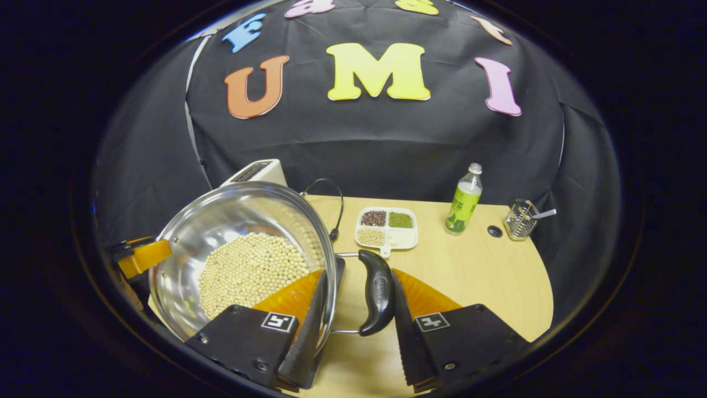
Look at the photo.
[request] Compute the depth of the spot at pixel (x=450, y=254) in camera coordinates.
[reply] Approx. 0.373 m.
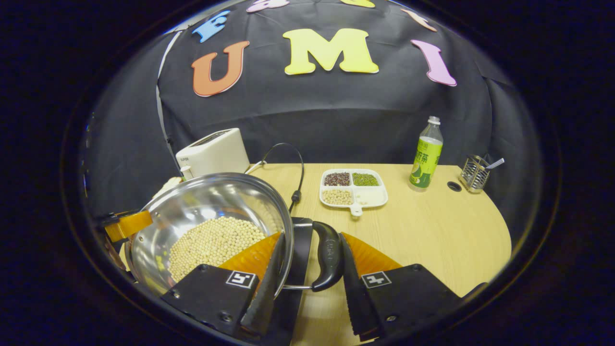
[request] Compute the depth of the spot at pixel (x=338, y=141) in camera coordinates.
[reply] Approx. 0.588 m.
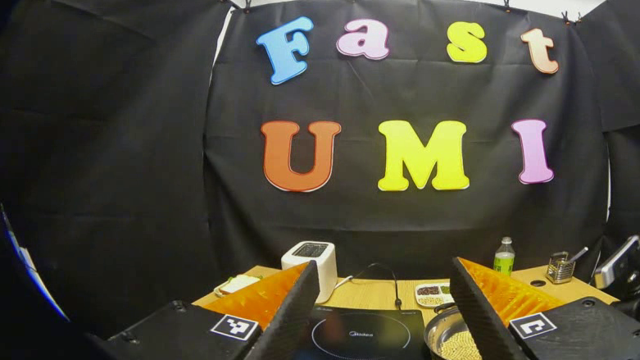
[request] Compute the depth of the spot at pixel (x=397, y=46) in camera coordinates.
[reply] Approx. 0.926 m.
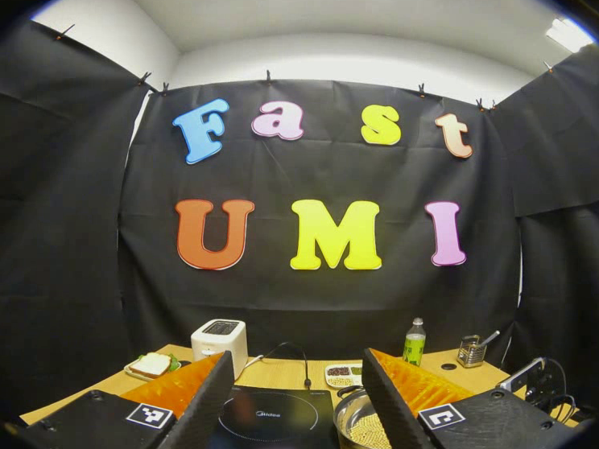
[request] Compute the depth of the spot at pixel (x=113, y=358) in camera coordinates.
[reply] Approx. 0.664 m.
